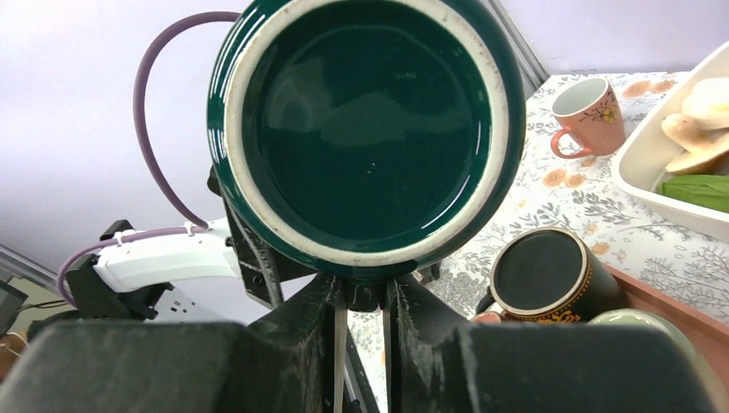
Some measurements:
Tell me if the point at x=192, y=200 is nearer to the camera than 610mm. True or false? False.
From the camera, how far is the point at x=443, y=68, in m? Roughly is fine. 0.09
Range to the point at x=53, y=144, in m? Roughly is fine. 0.68
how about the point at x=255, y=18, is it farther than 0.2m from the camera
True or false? False.
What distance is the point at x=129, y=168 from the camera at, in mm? 721
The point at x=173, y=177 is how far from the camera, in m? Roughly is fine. 0.75
